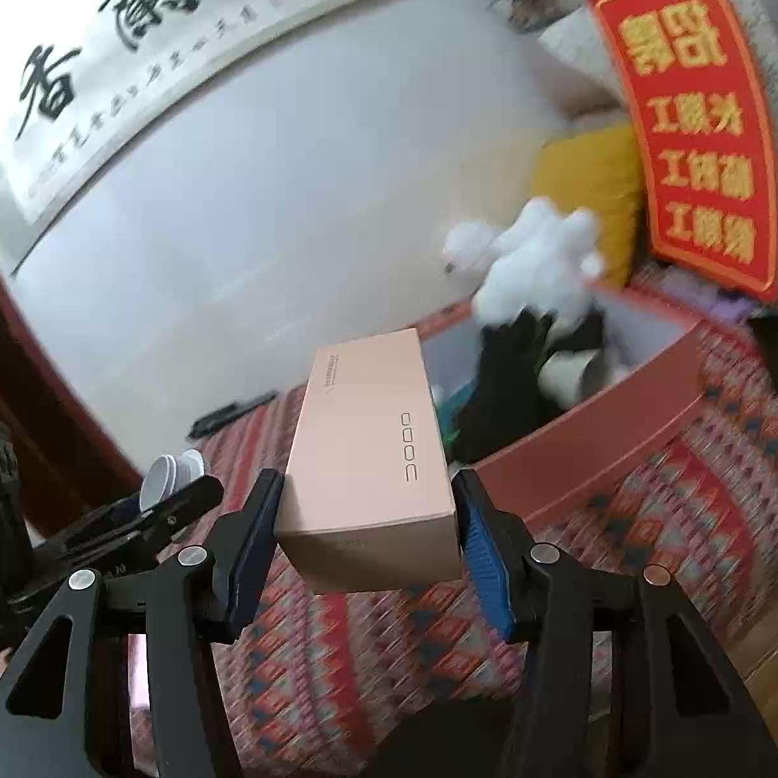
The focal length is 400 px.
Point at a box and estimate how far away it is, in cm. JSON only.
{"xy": [365, 512], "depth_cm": 9.8}
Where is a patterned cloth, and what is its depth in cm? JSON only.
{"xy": [322, 645], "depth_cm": 36.8}
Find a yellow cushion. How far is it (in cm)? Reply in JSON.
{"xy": [593, 170], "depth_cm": 63.7}
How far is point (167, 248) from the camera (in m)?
0.922
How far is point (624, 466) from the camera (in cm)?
35.3
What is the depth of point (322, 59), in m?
0.742
